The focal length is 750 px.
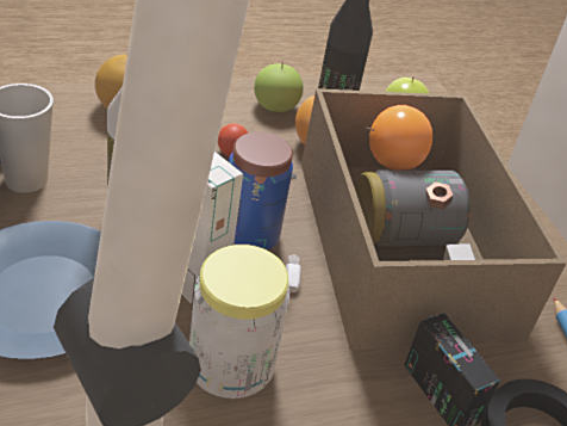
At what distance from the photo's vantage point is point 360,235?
0.734m

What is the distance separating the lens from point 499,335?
79.6 centimetres

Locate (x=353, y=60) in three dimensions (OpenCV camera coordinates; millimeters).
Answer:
(95, -208, 1008)

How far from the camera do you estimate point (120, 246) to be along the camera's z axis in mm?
423

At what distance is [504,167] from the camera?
2.756ft

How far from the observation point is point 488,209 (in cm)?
87.9

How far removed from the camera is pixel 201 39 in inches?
13.55

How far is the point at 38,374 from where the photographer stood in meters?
0.704

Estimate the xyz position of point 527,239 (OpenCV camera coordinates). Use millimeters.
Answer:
(261, 28, 794)

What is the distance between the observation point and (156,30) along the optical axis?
1.129ft

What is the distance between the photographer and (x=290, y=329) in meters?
0.780

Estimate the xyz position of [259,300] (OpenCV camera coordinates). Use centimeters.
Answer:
(-2.0, 7.2, 63.8)
